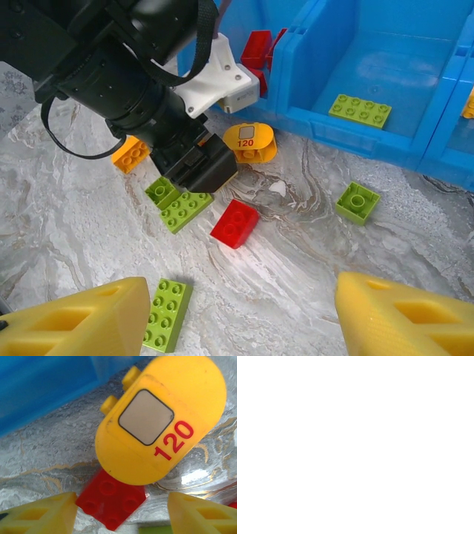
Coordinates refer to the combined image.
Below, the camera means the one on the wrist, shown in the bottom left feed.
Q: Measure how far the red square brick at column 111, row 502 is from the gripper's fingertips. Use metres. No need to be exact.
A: 0.01 metres
